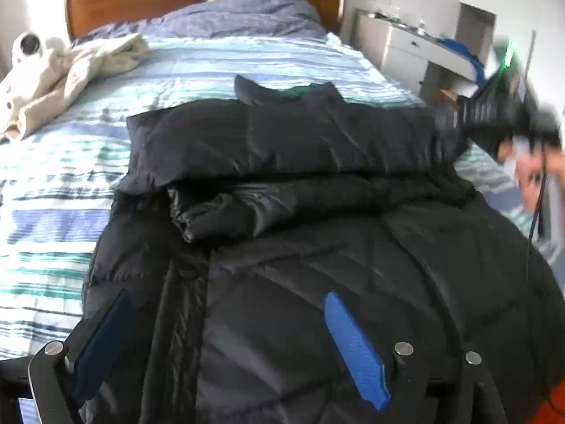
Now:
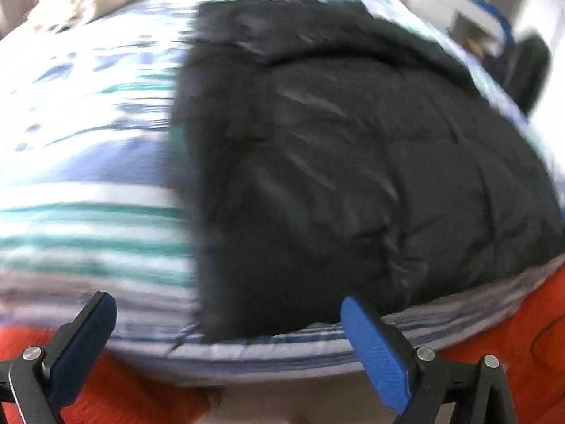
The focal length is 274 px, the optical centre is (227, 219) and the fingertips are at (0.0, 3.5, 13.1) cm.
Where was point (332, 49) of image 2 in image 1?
[291, 220]
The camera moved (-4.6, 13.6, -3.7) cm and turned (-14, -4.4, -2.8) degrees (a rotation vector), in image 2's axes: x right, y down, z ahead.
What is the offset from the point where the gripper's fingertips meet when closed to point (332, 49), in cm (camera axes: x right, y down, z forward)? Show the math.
Same point in image 1: (291, 220)
Lens distortion: too large to triangulate
Estimated depth ≈ 23.9 cm
Right of the camera ≈ 11.3 cm
Down from the camera ≈ -18.4 cm
Offset = (right, down, depth) - fingertips = (11.3, -18.4, 23.9) - (0.0, 3.5, 13.1) = (11.3, -21.9, 10.8) cm
If I closed now, would that point be between the fingertips? no
